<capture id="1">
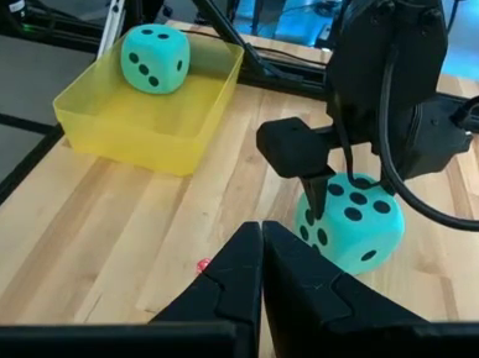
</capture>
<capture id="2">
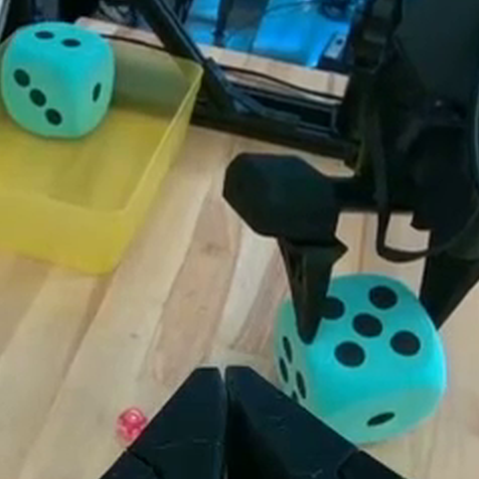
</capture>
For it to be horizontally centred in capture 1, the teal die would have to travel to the right.
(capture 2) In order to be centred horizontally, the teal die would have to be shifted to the right.
